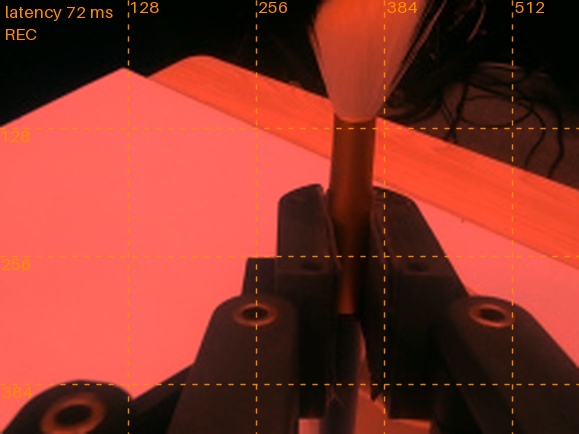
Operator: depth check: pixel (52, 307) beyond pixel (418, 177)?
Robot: No.
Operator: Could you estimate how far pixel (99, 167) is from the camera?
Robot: Roughly 0.438 m.
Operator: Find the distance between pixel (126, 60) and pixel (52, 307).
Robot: Roughly 1.084 m.
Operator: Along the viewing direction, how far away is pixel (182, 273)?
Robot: Roughly 0.341 m.
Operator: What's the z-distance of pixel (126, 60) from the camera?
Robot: Roughly 1.290 m.
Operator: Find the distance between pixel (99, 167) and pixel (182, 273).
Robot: Roughly 0.152 m.
